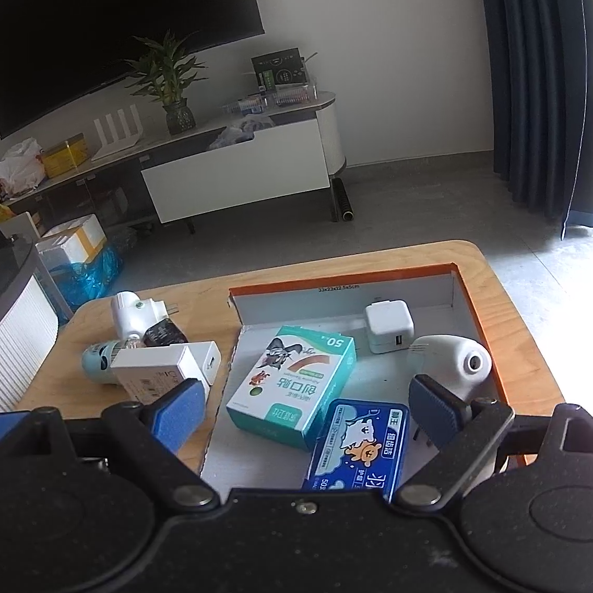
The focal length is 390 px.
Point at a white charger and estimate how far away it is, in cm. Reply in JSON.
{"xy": [390, 325], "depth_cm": 31.4}
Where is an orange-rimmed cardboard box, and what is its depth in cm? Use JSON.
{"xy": [433, 306], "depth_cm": 35.7}
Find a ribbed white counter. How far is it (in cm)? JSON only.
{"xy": [1, 356], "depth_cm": 52.5}
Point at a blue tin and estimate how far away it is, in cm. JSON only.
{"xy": [356, 445], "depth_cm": 22.8}
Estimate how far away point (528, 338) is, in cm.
30.3
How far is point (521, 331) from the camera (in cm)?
31.2
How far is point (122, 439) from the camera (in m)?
0.072
